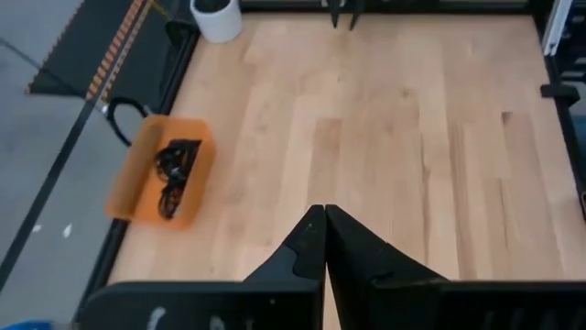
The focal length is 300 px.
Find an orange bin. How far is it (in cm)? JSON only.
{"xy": [133, 202], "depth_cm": 51.8}
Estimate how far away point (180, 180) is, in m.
0.48
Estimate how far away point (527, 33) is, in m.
0.61
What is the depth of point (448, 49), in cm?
61.3
